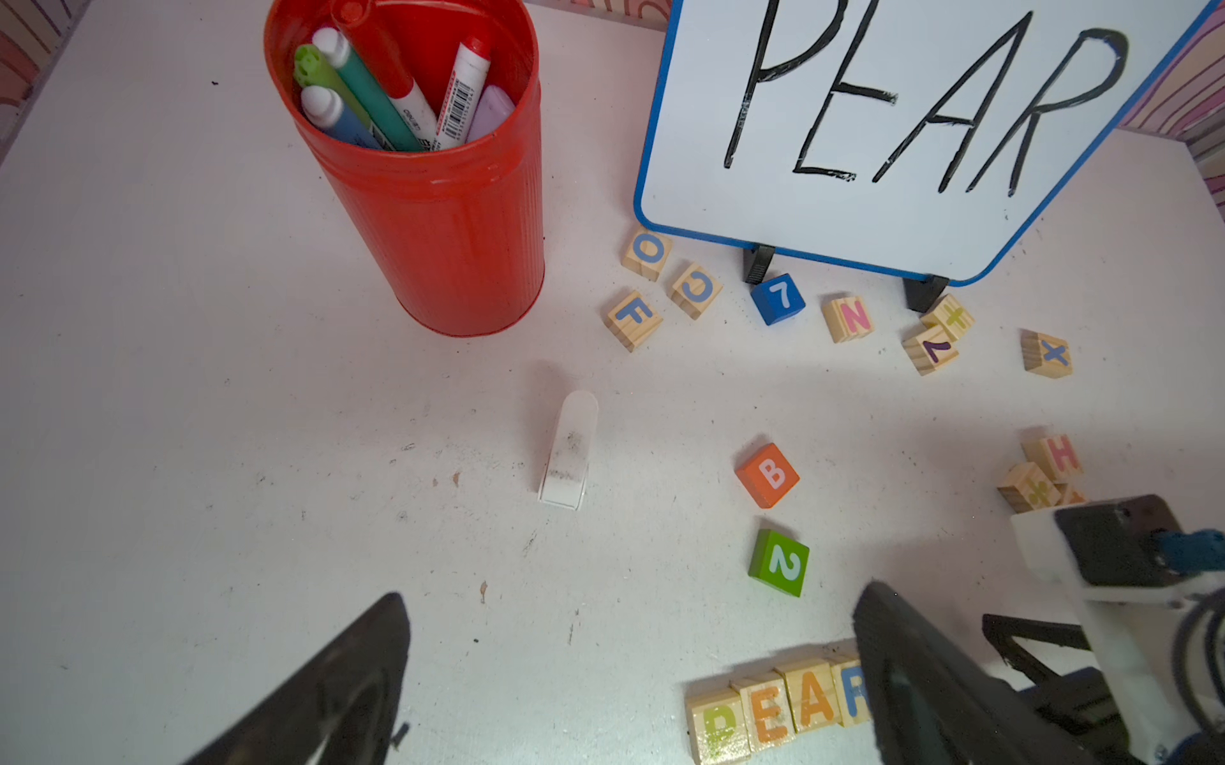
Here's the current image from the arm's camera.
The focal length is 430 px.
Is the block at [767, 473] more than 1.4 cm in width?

yes

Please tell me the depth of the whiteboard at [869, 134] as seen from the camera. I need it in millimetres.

285 mm

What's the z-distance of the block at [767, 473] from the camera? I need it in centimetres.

29.0 cm

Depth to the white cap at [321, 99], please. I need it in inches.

6.8 in

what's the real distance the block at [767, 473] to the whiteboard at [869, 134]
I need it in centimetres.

22.3 cm

